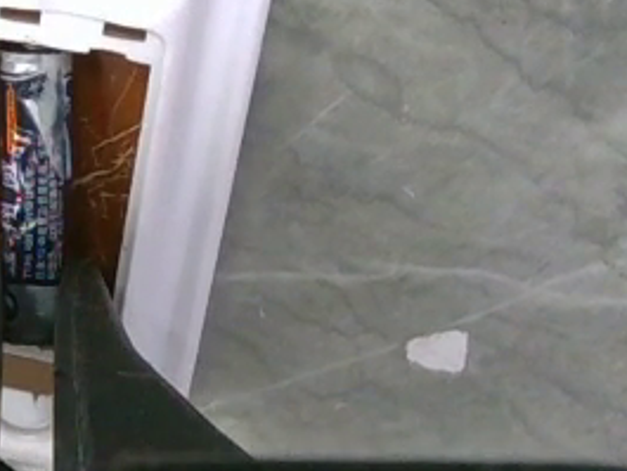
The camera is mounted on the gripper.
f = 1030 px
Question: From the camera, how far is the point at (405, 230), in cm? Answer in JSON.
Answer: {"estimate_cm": 16.7}

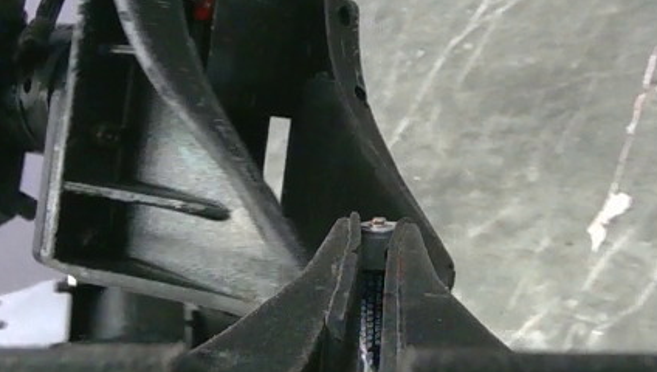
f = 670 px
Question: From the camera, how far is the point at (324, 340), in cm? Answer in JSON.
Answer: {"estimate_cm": 8.4}

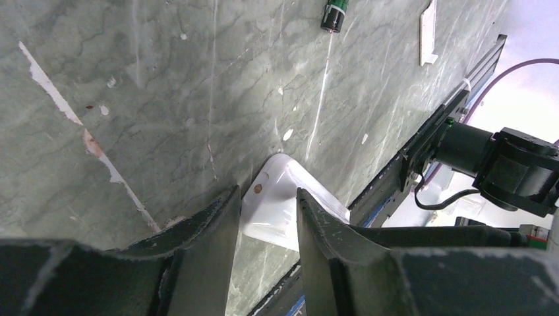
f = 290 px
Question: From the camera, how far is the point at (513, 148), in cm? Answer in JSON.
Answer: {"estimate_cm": 32.7}

